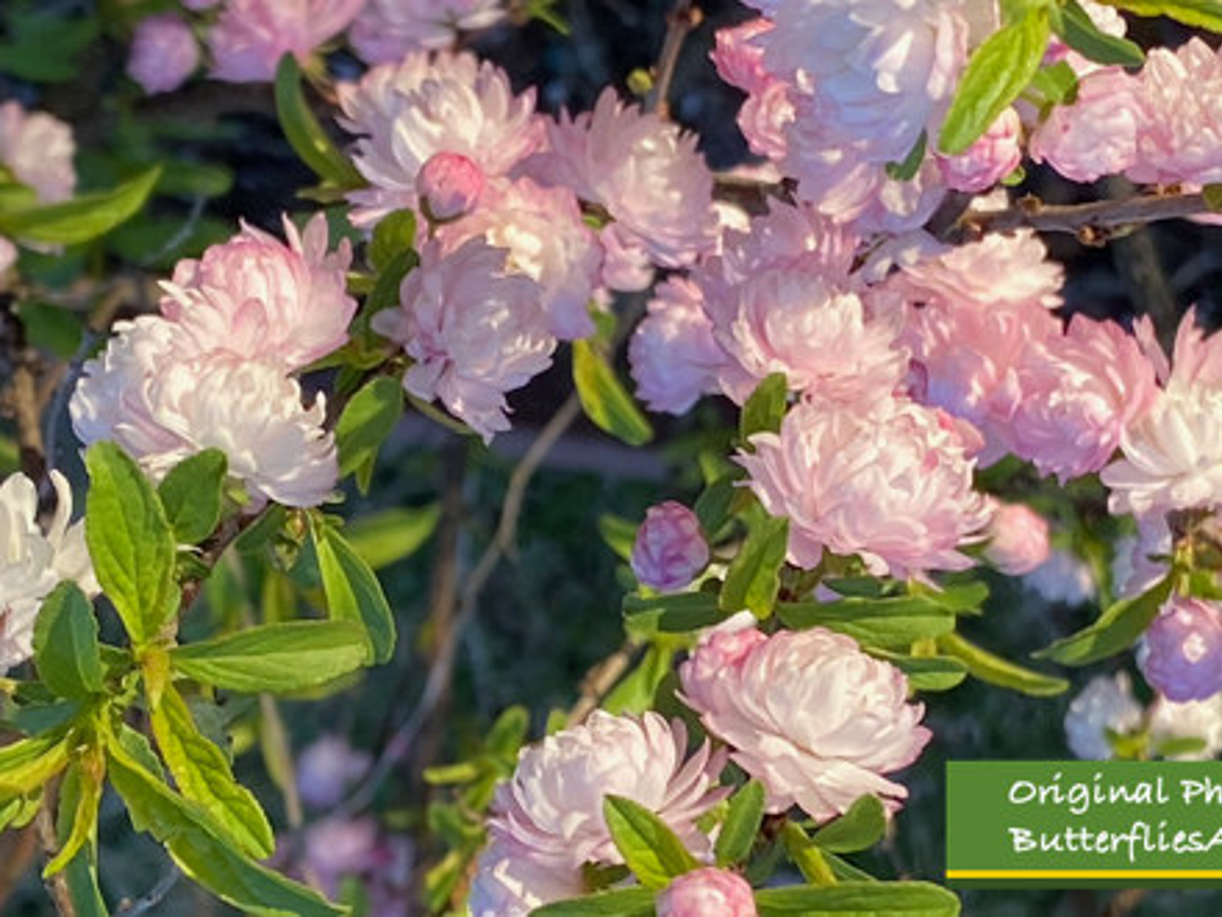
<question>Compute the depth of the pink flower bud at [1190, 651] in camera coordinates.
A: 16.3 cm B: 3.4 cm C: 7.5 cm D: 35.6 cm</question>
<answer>D</answer>
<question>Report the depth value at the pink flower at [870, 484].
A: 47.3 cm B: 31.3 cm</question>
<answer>B</answer>
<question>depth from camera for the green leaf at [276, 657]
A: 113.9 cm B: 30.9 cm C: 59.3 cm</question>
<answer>B</answer>
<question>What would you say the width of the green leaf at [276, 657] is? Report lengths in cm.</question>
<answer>0.8 cm</answer>
